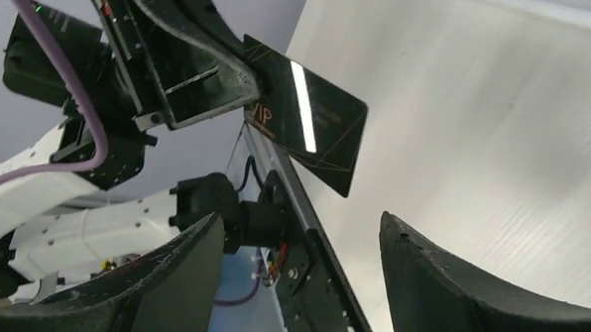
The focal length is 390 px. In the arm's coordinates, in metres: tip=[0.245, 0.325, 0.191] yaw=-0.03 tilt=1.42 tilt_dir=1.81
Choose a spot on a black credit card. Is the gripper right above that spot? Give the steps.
Black credit card: pixel (305, 114)
Where the gripper would land: (554, 261)
Error right in the picture ≈ -0.014 m
Error up in the picture ≈ 0.058 m
Picture right, in the arm's axes = (cos(yaw), sin(yaw)) = (cos(-0.03), sin(-0.03)) = (1.000, -0.030)
Picture up, in the arm's axes = (-sin(yaw), cos(yaw)) = (0.030, 1.000)
Move = error right · picture right + error up · picture up = -0.014 · (1.000, -0.030) + 0.058 · (0.030, 1.000) = (-0.012, 0.058) m
New position = tip + move = (0.245, 0.325) + (-0.012, 0.058) = (0.233, 0.383) m
Distance to move = √((-0.012)² + 0.058²) = 0.059 m
Lined up (within 0.02 m)? 0.059 ≥ 0.02, so no
